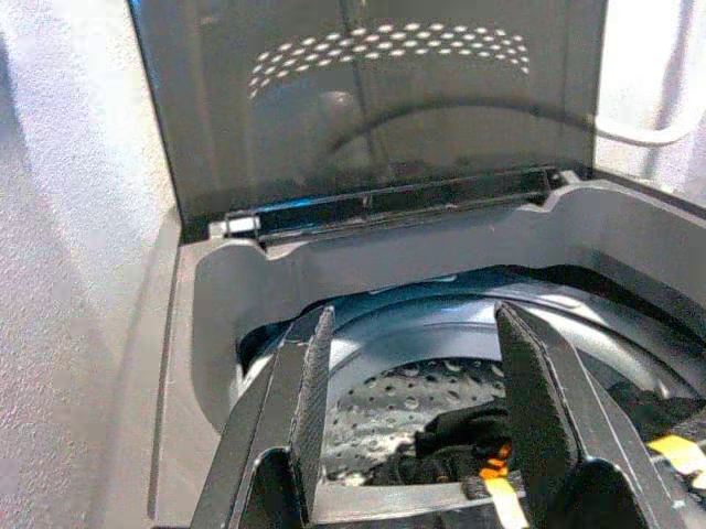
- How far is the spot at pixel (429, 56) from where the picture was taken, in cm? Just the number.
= 41.0
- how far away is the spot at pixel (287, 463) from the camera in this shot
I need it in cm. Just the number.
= 6.8
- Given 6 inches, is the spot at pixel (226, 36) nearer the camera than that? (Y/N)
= N
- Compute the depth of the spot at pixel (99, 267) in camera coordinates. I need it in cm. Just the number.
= 55.5
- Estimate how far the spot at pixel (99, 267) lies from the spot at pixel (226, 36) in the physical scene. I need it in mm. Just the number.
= 345
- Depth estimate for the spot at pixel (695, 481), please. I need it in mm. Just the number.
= 167
